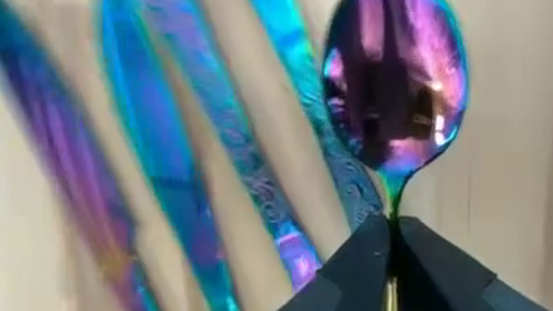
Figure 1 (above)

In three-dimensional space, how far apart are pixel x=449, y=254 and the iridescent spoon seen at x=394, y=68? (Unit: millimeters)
39

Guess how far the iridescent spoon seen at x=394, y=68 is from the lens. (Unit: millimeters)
96

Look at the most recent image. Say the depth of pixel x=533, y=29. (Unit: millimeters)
130

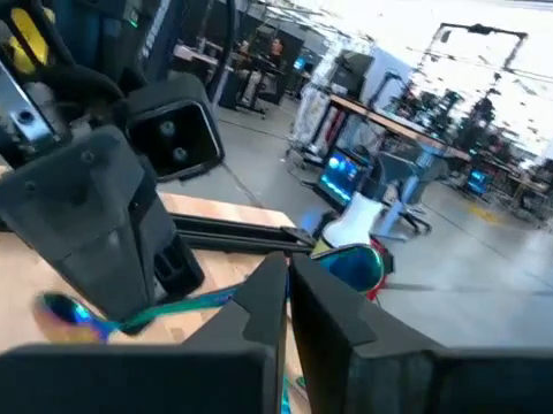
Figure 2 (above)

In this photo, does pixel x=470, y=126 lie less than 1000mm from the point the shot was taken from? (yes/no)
No

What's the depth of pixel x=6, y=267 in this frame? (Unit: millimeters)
383

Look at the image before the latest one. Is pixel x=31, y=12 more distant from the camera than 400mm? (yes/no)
No

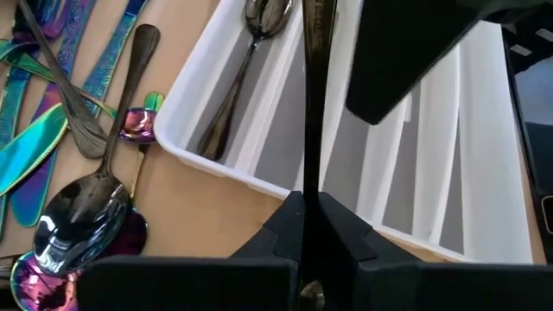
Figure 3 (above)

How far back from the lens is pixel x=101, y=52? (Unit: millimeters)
224

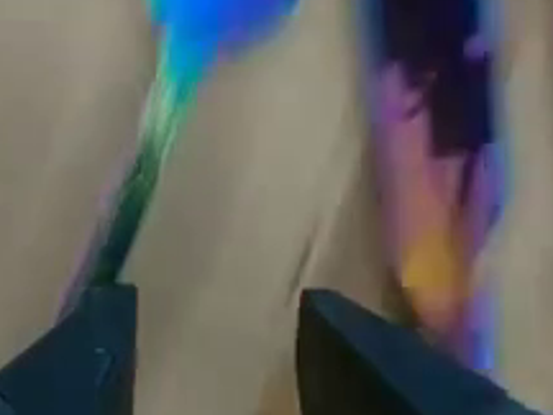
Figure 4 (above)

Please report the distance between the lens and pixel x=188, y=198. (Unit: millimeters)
117

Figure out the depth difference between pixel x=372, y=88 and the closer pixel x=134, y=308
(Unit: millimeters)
27

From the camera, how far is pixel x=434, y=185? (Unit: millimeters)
126

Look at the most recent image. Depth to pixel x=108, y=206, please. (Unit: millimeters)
114

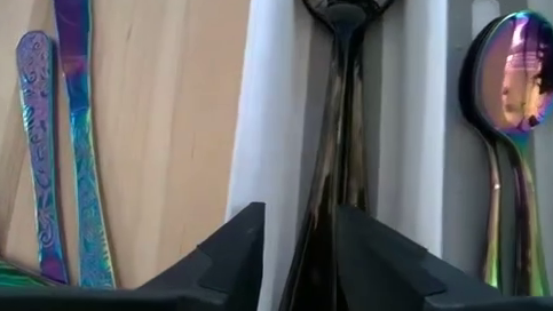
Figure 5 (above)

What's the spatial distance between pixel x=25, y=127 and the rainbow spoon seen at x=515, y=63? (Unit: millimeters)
216

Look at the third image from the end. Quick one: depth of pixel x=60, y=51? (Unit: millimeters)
212

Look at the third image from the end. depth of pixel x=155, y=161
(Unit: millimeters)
209

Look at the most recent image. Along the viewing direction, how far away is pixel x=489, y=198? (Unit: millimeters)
142

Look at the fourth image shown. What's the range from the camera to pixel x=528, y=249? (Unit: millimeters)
130

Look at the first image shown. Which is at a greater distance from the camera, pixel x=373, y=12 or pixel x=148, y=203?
pixel x=148, y=203

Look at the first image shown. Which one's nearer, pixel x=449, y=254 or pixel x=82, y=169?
pixel x=449, y=254

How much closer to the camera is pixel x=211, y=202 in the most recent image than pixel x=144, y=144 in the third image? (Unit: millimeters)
50

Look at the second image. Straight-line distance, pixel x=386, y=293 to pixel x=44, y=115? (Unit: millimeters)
2480

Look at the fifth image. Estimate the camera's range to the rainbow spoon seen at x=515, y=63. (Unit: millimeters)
139

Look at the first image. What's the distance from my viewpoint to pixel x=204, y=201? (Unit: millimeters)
162

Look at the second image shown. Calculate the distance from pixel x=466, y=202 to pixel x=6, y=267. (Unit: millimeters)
6209

